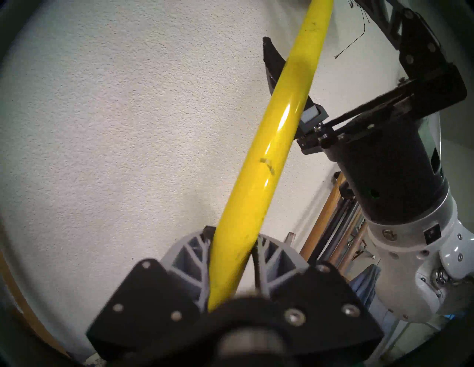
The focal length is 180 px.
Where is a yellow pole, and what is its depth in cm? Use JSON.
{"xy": [247, 205], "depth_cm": 10.5}
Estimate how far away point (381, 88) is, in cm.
71.6
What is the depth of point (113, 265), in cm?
28.8
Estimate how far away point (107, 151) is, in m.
0.23
